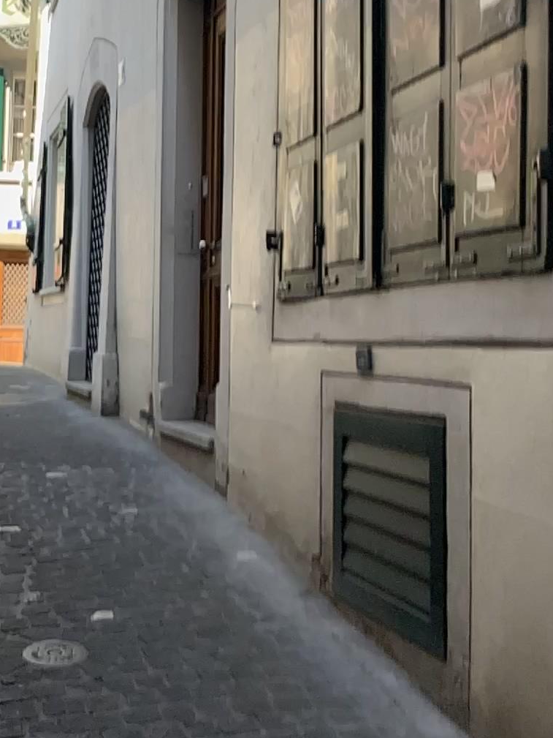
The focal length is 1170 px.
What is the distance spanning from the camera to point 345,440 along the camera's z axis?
3.98 meters

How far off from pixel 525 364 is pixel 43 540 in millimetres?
2501

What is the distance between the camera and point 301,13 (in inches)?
175

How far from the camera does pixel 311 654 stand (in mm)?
3599

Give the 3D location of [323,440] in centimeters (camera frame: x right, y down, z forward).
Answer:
(16, 25, 413)

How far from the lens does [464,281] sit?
3.14 m

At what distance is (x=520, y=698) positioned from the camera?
2841mm

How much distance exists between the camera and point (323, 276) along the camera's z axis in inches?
166

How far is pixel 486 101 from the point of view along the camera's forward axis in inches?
117

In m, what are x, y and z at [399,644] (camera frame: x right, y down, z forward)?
(0.35, 0.79, 3.54)

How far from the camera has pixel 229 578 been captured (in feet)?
14.2

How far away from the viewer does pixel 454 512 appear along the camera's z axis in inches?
126

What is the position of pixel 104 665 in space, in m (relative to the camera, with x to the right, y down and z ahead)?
(-0.50, 0.85, 3.47)
